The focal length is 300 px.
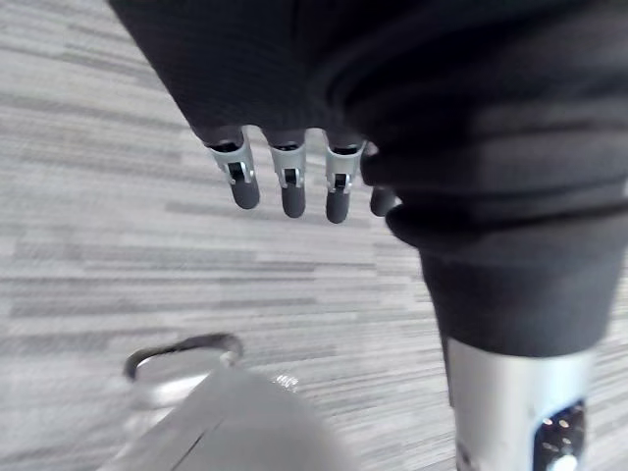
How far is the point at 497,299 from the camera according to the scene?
0.06m

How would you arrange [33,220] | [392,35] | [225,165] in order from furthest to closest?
[33,220]
[225,165]
[392,35]

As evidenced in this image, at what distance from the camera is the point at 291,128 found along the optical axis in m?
0.10

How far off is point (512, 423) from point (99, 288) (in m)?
0.56

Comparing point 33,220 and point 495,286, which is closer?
point 495,286

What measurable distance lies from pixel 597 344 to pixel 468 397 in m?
0.03

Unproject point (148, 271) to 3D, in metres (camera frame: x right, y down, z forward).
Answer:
(-0.285, 0.041, 0.487)

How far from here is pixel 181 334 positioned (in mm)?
486

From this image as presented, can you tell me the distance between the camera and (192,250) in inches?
20.25

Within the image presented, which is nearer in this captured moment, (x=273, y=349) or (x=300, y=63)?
(x=300, y=63)

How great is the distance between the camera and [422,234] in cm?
6.6

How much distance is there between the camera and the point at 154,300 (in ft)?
1.58

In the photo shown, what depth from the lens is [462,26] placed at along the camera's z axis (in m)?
0.05

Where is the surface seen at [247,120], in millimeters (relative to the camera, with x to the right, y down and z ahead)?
(-24, -41, 95)

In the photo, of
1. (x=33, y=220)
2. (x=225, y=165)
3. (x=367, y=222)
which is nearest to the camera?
(x=225, y=165)

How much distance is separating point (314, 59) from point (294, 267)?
0.52 metres

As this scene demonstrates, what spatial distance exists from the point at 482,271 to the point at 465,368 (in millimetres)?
26

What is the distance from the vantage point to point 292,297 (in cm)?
56.2

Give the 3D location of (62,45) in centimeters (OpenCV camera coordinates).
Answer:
(-43.1, -33.4, 48.3)

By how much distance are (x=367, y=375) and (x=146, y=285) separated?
0.44 metres

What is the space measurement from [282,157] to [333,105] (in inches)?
3.18

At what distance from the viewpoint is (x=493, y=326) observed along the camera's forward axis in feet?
0.21
